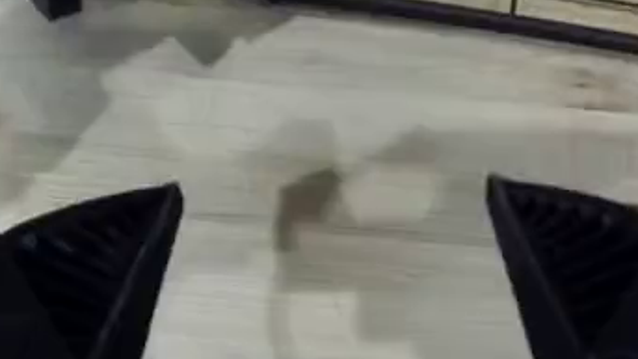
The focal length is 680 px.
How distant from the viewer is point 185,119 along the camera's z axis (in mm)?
435

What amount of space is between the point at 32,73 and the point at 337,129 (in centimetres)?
20.2

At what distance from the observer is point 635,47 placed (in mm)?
411

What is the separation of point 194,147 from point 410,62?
14.8 centimetres

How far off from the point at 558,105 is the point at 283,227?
0.189 metres

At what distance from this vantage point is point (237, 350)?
1.412 feet

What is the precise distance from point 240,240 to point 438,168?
132mm

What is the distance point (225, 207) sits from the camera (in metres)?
0.432

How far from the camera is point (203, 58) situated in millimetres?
434

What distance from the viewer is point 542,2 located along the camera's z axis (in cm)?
42.3

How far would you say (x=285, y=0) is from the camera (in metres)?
0.431

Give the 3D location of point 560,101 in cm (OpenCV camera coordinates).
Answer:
(15.1, -4.9, 42.3)

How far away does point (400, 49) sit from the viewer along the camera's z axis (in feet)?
1.404

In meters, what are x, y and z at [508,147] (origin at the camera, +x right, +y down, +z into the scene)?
(0.118, -0.020, 0.424)

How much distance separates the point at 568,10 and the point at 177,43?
0.818 feet

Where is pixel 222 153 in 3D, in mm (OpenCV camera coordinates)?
(-61, -17, 433)

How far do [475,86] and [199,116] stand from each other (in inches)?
6.91

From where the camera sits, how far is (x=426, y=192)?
0.426m
